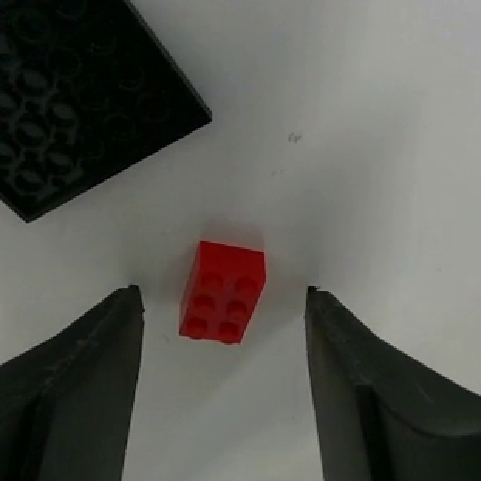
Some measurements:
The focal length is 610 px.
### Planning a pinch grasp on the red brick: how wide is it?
That'd be about 1.7 cm.

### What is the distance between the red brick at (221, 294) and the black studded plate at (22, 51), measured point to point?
Around 6.7 cm.

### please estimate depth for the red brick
That's 14.1 cm.

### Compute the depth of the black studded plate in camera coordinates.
About 10.8 cm from the camera.

